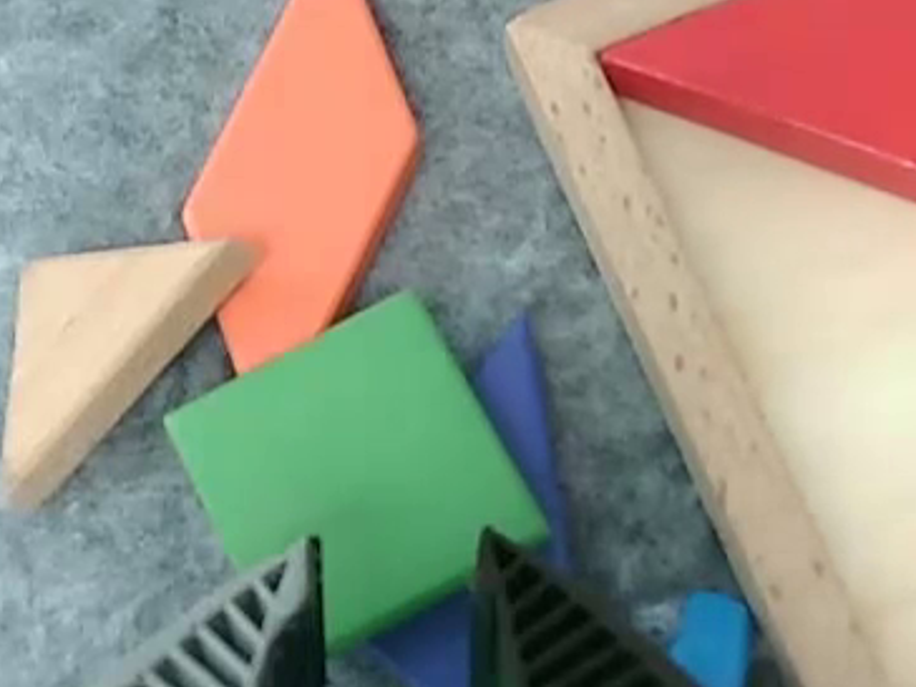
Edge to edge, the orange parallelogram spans 1.1 inches.
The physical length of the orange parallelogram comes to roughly 1.9 inches.
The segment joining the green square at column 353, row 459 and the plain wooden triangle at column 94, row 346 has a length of 1.7 inches.
